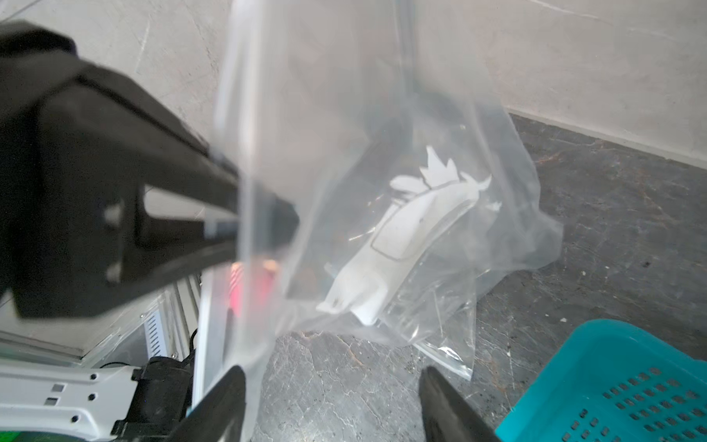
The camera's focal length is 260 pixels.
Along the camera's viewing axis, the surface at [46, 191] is 5.7 cm out.
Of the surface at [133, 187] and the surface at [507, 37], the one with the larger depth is the surface at [507, 37].
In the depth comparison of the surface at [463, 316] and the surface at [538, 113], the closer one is the surface at [463, 316].
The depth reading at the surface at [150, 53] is 39.5 cm.
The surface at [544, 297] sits 35.6 cm from the camera.
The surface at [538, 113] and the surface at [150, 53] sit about 69.7 cm from each other.
